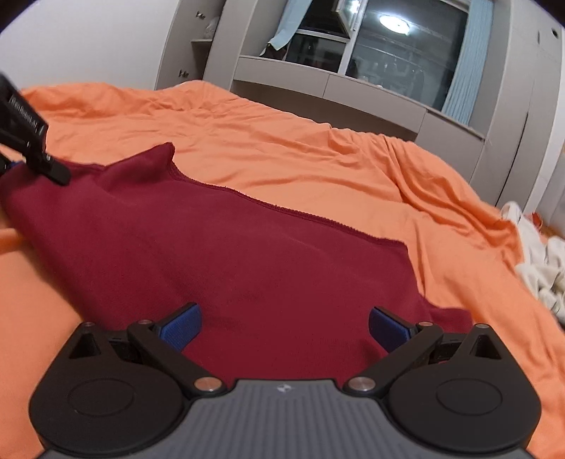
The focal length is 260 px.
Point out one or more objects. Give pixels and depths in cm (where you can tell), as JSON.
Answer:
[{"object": "orange bed cover", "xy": [300, 141], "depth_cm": 84.0}, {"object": "dark window", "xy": [406, 60]}]

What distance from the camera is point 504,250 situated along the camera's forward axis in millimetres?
538

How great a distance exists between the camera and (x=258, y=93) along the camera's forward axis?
183.2 centimetres

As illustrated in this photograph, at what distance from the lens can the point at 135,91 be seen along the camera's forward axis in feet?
2.666

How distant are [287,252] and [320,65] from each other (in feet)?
8.543

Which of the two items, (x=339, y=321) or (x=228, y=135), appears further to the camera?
(x=228, y=135)

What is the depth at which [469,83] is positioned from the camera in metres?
1.496

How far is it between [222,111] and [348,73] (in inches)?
69.06

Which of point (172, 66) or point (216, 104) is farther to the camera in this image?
point (172, 66)

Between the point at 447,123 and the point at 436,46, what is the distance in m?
1.370

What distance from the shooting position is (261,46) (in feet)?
5.726

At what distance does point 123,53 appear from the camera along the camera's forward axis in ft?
3.890

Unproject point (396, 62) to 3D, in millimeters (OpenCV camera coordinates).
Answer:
(1135, -1875, 2012)

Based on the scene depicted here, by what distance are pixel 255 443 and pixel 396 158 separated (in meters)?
0.885

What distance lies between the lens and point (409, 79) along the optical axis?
2.053 metres

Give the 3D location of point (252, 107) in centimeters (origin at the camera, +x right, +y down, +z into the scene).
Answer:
(-15.8, -65.6, 111.1)

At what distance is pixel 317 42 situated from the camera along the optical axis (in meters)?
2.007

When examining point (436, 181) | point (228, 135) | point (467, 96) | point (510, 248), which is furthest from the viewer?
point (467, 96)
